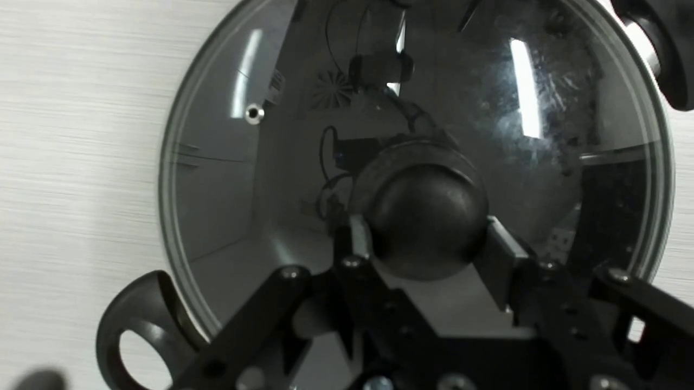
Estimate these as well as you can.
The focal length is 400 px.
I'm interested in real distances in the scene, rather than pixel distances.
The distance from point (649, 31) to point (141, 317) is 309 mm.
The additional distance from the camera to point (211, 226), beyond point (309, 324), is 102 mm.
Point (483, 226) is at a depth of 157 mm.
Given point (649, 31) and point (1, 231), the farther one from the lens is point (1, 231).
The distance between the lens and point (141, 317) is 230 mm.
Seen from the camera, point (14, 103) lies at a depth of 320 mm.
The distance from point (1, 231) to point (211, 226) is 253 mm.
